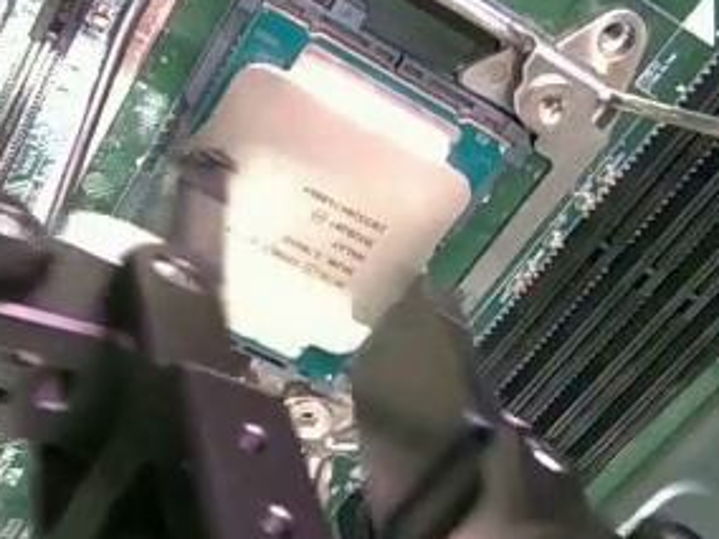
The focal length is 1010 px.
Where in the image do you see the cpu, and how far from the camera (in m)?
(330, 208), 0.161 m

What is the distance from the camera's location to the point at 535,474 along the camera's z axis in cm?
11.7

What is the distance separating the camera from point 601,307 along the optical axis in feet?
0.593

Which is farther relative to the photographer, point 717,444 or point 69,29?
point 717,444

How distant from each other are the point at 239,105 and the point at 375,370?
45 mm

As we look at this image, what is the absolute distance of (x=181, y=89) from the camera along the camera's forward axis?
0.505 feet

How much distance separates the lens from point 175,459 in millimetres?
86

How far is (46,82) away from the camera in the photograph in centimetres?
15.0

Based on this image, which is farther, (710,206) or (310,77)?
(710,206)

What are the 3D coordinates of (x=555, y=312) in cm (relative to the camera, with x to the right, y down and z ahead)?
(3.4, 0.8, 18.0)

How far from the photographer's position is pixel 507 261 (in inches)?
6.97

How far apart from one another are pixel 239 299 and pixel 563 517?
7.2cm

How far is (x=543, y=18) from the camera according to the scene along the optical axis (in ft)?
0.517

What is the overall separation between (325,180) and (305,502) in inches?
3.15

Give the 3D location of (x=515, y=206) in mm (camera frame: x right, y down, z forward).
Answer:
(25, -10, 172)

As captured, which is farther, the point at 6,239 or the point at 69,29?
the point at 69,29

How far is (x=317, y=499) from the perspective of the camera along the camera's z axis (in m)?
0.086

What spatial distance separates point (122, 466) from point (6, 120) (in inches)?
2.98
